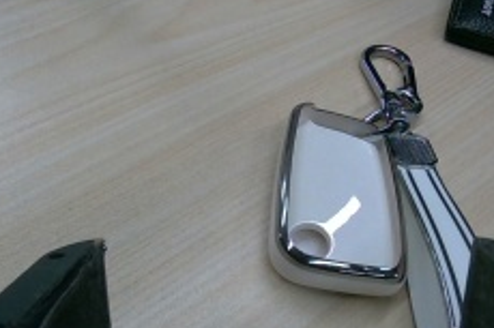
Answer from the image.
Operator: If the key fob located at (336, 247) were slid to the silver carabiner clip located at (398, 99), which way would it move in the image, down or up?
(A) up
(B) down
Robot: (A)
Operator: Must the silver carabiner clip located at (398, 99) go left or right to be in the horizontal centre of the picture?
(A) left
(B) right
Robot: (A)
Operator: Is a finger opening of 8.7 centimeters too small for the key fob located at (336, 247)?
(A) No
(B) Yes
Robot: (A)
